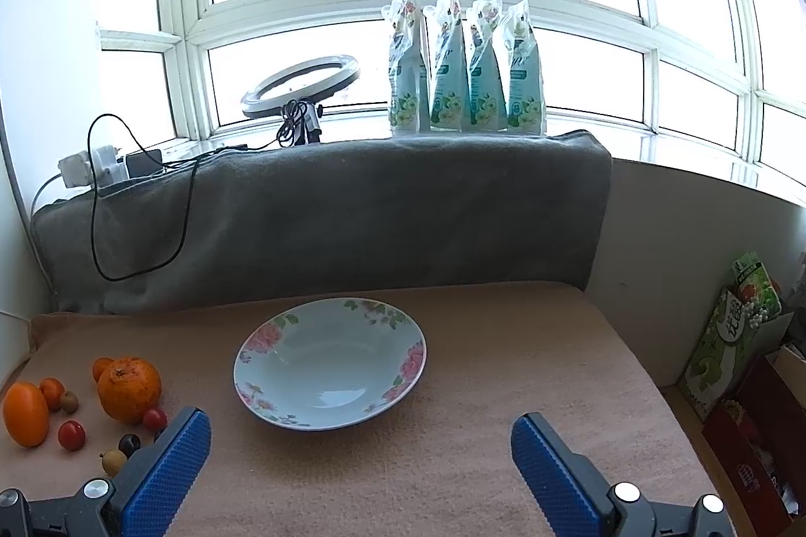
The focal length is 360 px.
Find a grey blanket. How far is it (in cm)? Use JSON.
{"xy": [321, 220], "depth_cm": 38.0}
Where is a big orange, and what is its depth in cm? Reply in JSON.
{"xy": [129, 389], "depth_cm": 28.9}
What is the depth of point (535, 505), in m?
0.204
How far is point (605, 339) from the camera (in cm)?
33.2
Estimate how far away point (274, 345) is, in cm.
36.5
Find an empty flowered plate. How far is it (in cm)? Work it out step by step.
Location: (330, 363)
Endpoints: (233, 380), (426, 348)
Apparent span = sqrt((426 - 233)**2 + (380 - 348)**2) = 196 px
Real span ~ 17.6 cm
Distance = focal length * real span / apparent span = 360 * 17.6 / 196 = 32.3 cm
